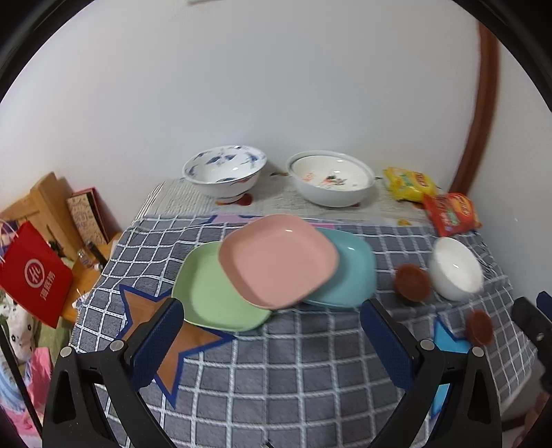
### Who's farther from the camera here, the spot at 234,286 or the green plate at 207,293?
The green plate at 207,293.

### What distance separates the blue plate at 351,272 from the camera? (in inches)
12.5 in.

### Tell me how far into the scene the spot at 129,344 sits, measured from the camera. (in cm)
6.2 cm.

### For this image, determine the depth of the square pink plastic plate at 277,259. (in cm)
30.3 cm.

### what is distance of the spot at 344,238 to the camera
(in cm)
34.7 cm.

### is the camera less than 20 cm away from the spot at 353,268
Nope.

